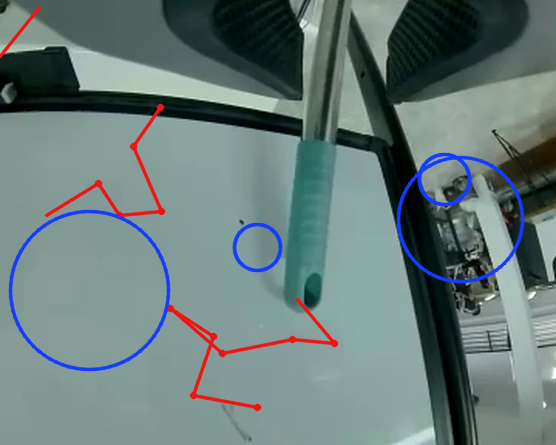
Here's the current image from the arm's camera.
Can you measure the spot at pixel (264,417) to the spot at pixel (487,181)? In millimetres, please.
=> 2703
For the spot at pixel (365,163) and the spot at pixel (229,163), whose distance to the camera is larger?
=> spot at pixel (365,163)
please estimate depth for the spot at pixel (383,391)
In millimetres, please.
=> 123
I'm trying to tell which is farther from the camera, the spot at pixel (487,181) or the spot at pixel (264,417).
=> spot at pixel (487,181)
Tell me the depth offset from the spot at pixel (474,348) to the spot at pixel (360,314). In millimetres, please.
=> -5214
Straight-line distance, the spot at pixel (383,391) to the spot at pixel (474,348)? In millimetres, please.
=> 9074
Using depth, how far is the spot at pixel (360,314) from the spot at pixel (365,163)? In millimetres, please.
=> 129
